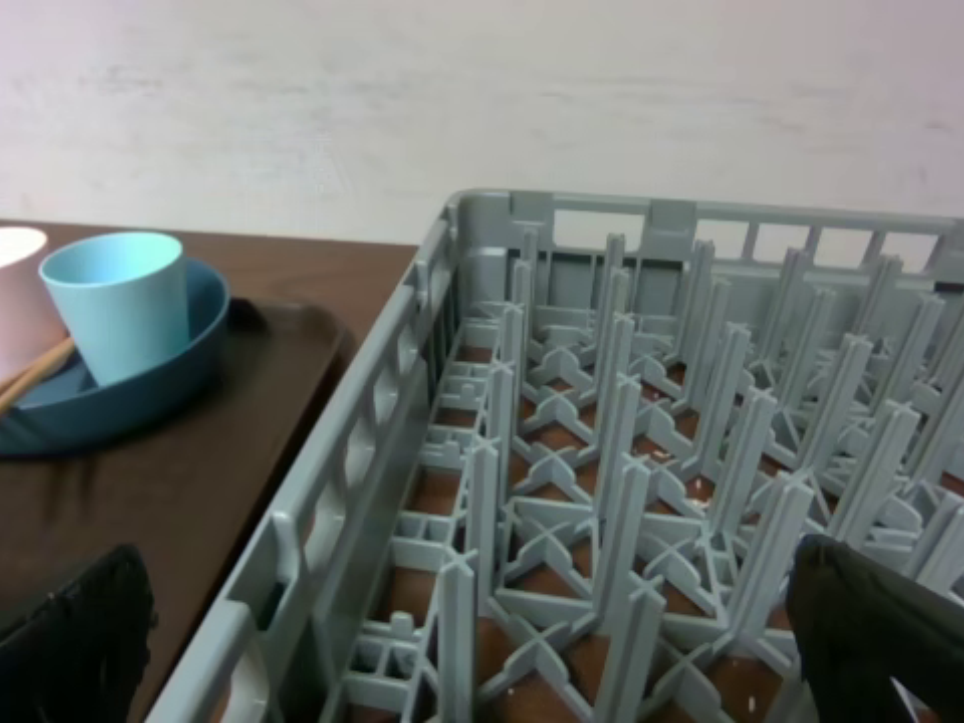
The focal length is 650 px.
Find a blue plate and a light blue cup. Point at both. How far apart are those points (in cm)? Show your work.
Blue plate: pixel (73, 412), depth ≈ 33.6 cm
Light blue cup: pixel (127, 312), depth ≈ 35.4 cm
Difference in the image plane ≈ 5.7 cm
Depth difference = 35.4 - 33.6 = 1.8 cm
Straight-line distance = sqrt(difference in the image plane^2 + depth difference^2) = sqrt(5.7^2 + 1.8^2) = 6.0 cm
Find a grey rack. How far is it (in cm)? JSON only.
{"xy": [671, 404], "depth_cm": 39.4}
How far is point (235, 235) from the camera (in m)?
0.634
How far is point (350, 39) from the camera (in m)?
0.537
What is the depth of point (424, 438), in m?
0.357
